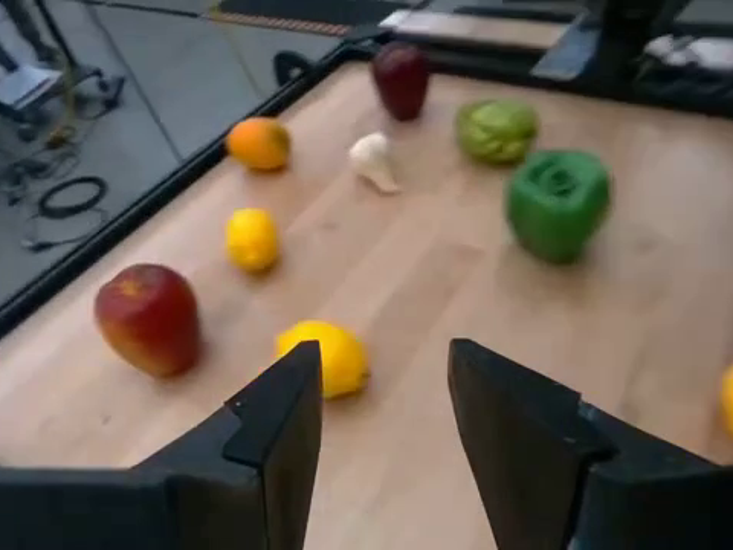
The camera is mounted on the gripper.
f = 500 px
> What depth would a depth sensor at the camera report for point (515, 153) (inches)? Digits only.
20.1
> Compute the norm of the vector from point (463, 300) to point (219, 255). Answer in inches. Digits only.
9.6
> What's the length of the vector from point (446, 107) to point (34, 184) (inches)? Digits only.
96.0
